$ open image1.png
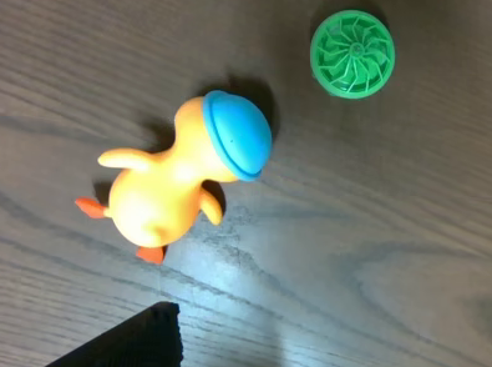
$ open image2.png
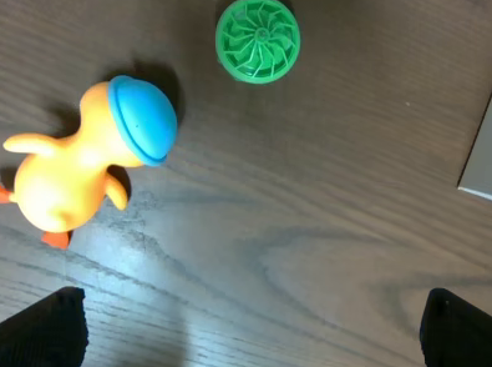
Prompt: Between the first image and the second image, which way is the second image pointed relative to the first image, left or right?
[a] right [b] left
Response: a

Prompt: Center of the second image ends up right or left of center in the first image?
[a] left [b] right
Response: b

